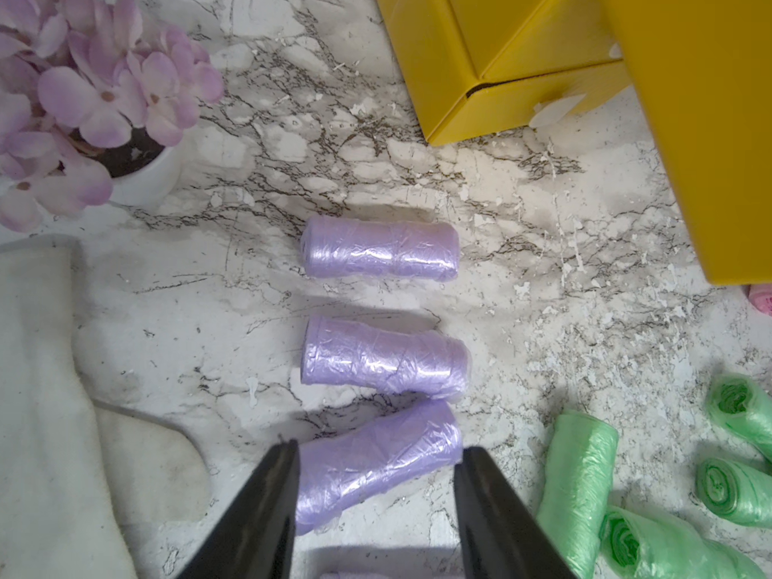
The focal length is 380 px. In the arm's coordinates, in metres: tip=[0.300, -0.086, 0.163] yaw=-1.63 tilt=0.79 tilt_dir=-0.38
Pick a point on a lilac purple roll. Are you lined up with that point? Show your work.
Lilac purple roll: pixel (413, 436)
Spot straight below the gripper: (298, 400)
Gap right in the image ≈ 0.062 m
Gap up in the image ≈ -0.017 m
Image right, in the arm's axes = (cos(yaw), sin(yaw)) = (cos(-1.63), sin(-1.63)) = (-0.059, -0.998)
Image up, in the arm's axes = (-sin(yaw), cos(yaw)) = (0.998, -0.059)
Move = gap right × image right + gap up × image up = 0.062 × (-0.059, -0.998) + (-0.017) × (0.998, -0.059) = (-0.021, -0.061) m
Goal = tip + move = (0.300, -0.086) + (-0.021, -0.061) = (0.279, -0.147) m
Distance to move = √((-0.021)² + (-0.061)²) = 0.065 m
Lined up (within 0.02 m)? 0.065 ≥ 0.02, so no
